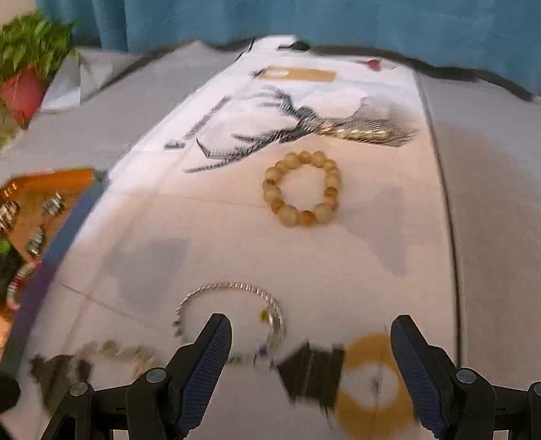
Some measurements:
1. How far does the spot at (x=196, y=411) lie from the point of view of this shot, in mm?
71 mm
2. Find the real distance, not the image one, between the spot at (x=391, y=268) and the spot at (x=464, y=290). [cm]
5.0 cm
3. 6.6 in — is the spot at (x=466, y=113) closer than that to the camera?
no
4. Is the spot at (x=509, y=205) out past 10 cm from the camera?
yes
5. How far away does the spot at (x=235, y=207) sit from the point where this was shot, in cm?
20.6 cm
